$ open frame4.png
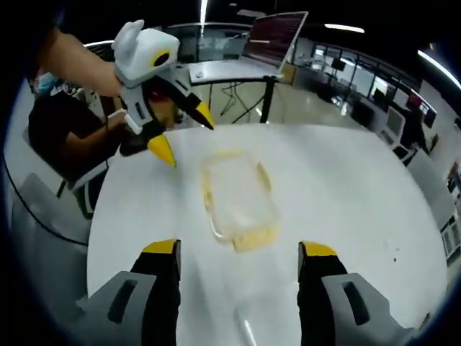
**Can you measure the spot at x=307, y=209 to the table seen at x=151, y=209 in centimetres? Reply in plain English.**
It comes to 26.6 centimetres.

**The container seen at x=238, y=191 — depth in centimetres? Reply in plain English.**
26.2 centimetres.

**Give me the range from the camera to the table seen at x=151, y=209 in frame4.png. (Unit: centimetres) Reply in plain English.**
Somewhere near 22.1 centimetres.

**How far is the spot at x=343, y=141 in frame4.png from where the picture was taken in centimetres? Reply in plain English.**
Around 43.5 centimetres.

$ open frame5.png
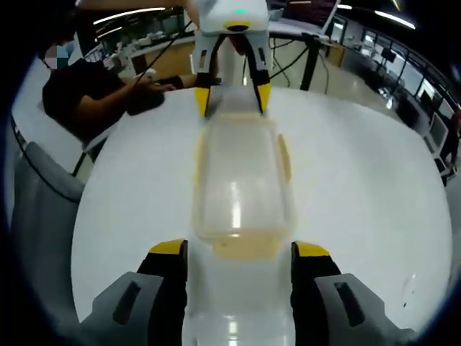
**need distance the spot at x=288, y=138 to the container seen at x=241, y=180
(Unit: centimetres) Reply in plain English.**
Roughly 10.1 centimetres.

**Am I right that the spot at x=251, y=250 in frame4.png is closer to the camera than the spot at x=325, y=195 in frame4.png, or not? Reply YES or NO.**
YES.

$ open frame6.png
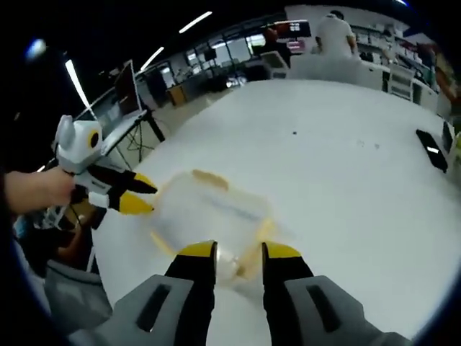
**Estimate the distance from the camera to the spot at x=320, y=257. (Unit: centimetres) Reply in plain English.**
Around 15.0 centimetres.

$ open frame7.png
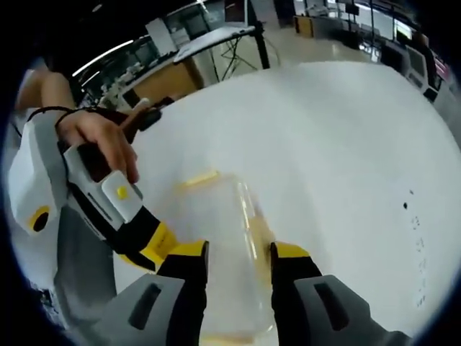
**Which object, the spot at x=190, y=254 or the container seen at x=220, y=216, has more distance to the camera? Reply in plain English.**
The container seen at x=220, y=216 is farther.

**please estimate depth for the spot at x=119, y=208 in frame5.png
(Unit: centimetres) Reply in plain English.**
Roughly 16.0 centimetres from the viewpoint.

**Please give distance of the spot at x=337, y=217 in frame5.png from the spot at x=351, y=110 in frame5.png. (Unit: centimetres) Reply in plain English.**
Close to 29.5 centimetres.

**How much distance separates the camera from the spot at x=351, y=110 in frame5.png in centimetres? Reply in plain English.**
Looks like 27.6 centimetres.

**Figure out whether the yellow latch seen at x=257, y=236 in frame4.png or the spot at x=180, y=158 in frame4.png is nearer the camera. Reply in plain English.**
the yellow latch seen at x=257, y=236 in frame4.png

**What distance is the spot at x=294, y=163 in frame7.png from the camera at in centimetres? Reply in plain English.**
Maybe 21.9 centimetres.

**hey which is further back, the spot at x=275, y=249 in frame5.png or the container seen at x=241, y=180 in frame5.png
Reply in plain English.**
The more distant is the container seen at x=241, y=180 in frame5.png.

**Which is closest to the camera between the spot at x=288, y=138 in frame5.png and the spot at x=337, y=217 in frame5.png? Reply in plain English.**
The spot at x=337, y=217 in frame5.png sits closer.

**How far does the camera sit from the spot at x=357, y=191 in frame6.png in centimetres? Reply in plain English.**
18.9 centimetres, roughly.

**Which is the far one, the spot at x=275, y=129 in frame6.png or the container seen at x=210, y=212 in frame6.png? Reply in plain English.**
Farther: the spot at x=275, y=129 in frame6.png

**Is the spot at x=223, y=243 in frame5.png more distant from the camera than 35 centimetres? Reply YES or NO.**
NO.

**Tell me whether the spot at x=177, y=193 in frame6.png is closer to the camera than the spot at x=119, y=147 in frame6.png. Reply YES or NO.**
YES.

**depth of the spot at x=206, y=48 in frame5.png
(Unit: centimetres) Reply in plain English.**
I'd say 14.0 centimetres.

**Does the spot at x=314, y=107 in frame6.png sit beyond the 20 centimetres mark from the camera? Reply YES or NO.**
YES.

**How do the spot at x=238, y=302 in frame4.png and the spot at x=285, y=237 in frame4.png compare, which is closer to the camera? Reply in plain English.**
That's the spot at x=238, y=302 in frame4.png.

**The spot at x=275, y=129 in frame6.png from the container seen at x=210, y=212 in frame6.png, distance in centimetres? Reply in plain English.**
26.5 centimetres or so.

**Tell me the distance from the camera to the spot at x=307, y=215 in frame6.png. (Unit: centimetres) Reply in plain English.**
That's 19.9 centimetres.

